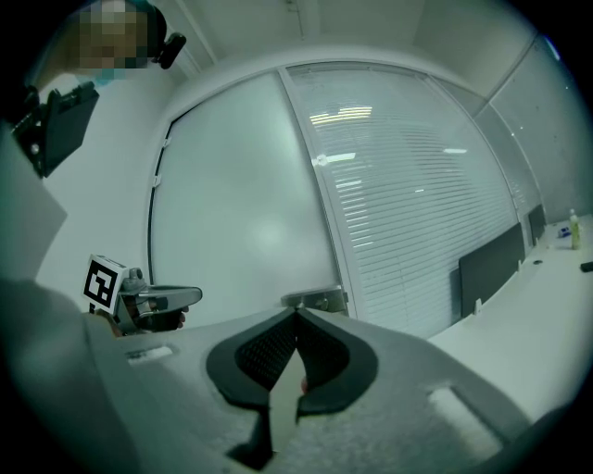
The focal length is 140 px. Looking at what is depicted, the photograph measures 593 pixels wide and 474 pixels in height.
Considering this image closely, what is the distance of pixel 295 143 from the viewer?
0.487 m

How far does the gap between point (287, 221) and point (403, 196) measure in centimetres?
40.8

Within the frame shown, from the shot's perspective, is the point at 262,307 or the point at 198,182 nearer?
the point at 262,307

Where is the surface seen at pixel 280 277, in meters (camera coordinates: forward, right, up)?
(0.431, -0.063, -0.129)

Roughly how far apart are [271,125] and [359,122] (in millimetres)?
382

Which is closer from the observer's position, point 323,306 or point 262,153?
point 323,306

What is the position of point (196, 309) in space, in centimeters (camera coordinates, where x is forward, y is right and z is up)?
(44.9, -41.4, -29.3)

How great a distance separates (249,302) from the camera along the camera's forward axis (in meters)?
0.430

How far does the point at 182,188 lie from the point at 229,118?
43.0 cm

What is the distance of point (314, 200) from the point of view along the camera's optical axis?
0.452 metres

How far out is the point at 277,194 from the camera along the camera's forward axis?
0.466 meters

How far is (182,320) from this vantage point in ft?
0.606

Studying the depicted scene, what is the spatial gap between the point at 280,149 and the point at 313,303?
0.546m

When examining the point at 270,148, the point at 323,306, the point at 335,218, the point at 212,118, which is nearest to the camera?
the point at 323,306

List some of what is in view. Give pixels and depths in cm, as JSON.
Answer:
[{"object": "handle", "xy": [315, 298], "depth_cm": 34.2}]

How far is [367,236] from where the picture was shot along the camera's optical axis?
40.7 centimetres

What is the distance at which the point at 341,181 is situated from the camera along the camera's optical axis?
438mm

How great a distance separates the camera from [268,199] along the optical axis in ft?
1.536
